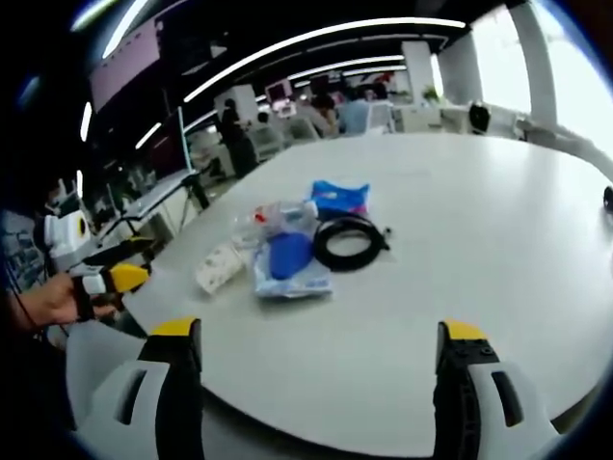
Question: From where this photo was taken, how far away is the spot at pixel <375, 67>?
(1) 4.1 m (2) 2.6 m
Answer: (1) 4.1 m

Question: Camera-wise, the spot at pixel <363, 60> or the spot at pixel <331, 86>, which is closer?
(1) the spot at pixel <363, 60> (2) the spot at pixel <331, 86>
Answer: (2) the spot at pixel <331, 86>

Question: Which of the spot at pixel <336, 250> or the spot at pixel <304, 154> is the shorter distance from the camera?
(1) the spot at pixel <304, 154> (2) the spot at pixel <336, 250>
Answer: (2) the spot at pixel <336, 250>

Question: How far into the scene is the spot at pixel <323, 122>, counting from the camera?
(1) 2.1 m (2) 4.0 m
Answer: (1) 2.1 m

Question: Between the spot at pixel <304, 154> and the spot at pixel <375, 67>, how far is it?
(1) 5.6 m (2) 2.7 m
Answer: (1) 5.6 m

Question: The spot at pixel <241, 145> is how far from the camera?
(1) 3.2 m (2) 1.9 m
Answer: (1) 3.2 m

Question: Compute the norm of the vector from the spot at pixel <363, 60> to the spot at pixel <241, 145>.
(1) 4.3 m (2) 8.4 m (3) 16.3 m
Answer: (1) 4.3 m

